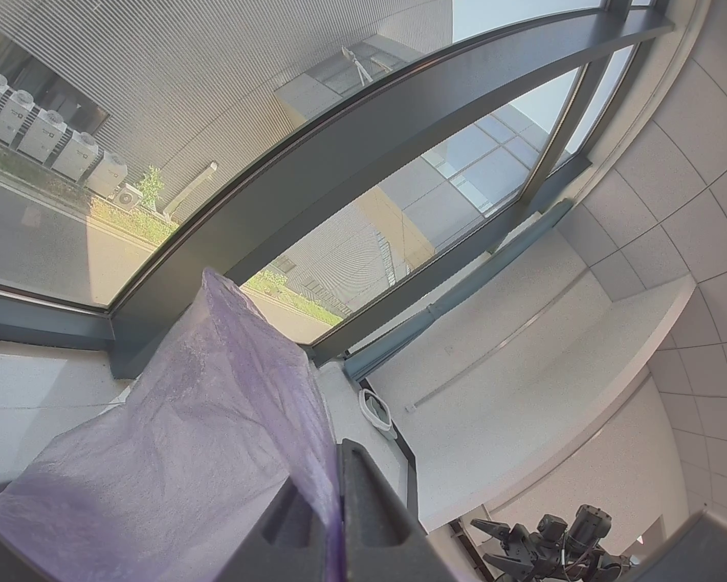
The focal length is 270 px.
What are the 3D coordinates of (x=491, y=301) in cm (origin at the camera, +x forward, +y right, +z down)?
(290.3, 145.4, 10.8)

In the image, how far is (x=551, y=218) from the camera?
2598 millimetres

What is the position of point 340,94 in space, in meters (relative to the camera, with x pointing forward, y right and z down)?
(0.471, -0.036, -0.396)

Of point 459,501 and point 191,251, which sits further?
point 459,501

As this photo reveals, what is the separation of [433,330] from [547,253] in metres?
1.707

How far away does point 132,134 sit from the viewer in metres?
0.290

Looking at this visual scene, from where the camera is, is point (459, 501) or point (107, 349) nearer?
point (107, 349)

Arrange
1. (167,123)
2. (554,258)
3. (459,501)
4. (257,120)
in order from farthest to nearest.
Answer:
(554,258)
(459,501)
(257,120)
(167,123)

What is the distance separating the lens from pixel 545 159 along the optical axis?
1.502 meters

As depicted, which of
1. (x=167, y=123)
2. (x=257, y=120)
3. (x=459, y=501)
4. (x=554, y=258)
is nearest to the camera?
(x=167, y=123)

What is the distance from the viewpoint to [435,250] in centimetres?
190.0

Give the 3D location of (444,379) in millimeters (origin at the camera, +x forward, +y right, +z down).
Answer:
(2769, 890, 938)

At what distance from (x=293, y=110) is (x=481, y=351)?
2.904 meters

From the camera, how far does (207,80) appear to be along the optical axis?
1.022 feet

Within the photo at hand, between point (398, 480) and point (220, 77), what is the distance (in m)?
2.558

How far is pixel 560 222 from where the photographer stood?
2878mm

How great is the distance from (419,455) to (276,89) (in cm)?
315.6

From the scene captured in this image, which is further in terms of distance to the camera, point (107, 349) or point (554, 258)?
point (554, 258)

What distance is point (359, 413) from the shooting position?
2083 millimetres

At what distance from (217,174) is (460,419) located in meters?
2.989

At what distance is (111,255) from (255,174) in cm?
34.7

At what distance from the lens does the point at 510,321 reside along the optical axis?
281.1cm

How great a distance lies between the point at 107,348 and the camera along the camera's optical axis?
44.0cm
